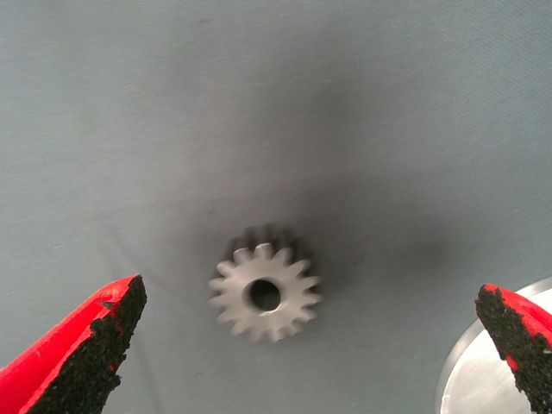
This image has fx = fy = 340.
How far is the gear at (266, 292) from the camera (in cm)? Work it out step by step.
Actual size ≈ 3.7 cm
Edges: (219, 292), (313, 292)
Size in the image = 313 − 219 = 94 px
Depth = focal length × actual size / size in the image = 340 × 3.7 / 94 = 13.4 cm
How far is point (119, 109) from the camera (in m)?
0.138
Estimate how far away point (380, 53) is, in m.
0.131
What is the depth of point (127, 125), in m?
0.140
